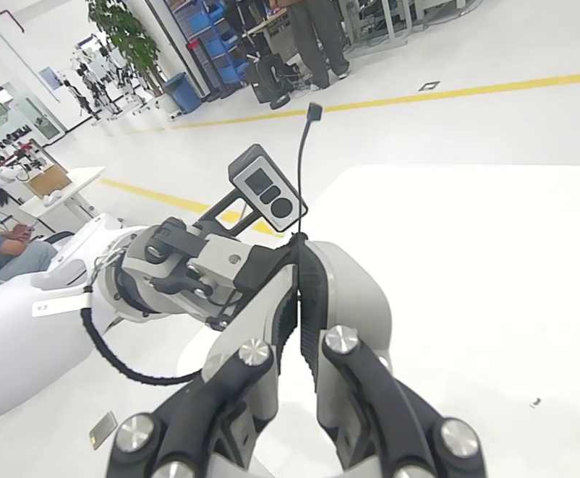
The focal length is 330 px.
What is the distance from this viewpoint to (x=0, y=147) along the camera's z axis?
5.271 metres

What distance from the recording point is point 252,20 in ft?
13.095

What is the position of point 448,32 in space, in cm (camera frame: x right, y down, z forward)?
(148.7, -190.7, 314.6)

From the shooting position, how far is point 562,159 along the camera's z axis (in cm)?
144.6

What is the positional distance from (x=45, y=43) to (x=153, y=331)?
611.5 cm

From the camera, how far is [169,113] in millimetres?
5552

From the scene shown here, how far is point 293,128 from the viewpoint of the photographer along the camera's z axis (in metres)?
3.126

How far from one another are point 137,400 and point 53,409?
58.4cm

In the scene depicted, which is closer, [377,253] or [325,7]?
[377,253]

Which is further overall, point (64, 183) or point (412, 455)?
point (64, 183)

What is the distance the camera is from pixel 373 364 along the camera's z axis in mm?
77

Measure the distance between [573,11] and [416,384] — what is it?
3267 mm

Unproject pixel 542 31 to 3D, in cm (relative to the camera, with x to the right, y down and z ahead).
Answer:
(179.3, -145.0, 236.5)

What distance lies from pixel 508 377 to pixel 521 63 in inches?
102.40

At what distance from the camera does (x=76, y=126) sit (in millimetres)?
5978

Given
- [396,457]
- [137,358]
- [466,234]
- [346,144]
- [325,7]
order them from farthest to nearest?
[325,7] → [346,144] → [137,358] → [466,234] → [396,457]

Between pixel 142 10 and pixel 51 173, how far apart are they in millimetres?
3504

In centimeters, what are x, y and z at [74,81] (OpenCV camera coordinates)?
(-367.7, -264.6, 582.1)

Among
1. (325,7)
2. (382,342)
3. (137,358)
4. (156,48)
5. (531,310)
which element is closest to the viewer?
(382,342)

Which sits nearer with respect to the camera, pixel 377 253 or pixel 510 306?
pixel 510 306

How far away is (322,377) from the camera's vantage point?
85 mm

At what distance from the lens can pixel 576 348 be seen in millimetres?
317

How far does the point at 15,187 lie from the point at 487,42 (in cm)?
383.4
